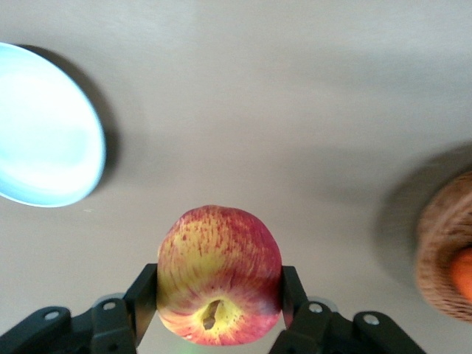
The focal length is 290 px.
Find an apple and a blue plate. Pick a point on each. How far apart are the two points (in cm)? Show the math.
Apple: at (220, 259), depth ≈ 13.0 cm
Blue plate: at (51, 132), depth ≈ 34.5 cm
Offset across the image ≈ 23.8 cm
Depth offset = 34.5 − 13.0 = 21.5 cm
Distance = √(offset across the image² + depth offset²) = √(23.8² + 21.5²) = 32.1 cm
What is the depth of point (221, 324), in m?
0.141
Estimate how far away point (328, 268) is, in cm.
42.1
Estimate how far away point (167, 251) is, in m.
0.140
